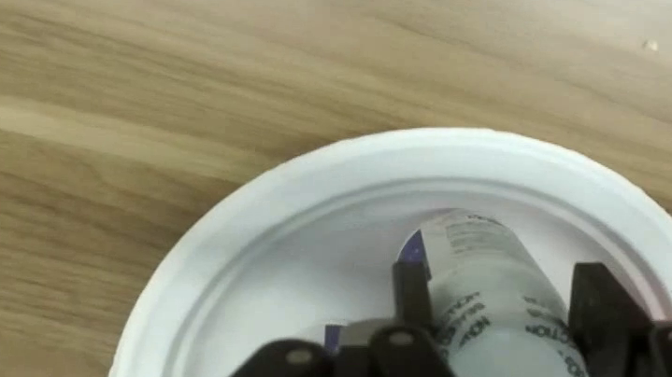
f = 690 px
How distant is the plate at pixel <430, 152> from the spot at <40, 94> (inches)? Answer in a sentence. A string stretched from the spot at <40, 94> to the plate at pixel <430, 152> would measure 5.0 in.
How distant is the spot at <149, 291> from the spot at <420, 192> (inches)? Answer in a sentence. A string stretched from the spot at <420, 192> to the spot at <149, 291> would measure 3.7 in.
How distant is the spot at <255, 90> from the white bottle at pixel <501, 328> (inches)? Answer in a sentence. A string stretched from the white bottle at pixel <501, 328> to the spot at <255, 90> would measure 4.7 in.
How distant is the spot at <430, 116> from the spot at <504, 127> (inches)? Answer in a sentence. A string stretched from the spot at <504, 127> to the spot at <430, 116> would measure 1.0 in.
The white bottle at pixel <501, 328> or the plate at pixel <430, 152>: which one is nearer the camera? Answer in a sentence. Of the white bottle at pixel <501, 328> and the plate at pixel <430, 152>, the shallower in depth is the white bottle.
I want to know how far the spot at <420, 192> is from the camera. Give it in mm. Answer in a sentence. The spot at <420, 192> appears at a camera distance of 224 mm.
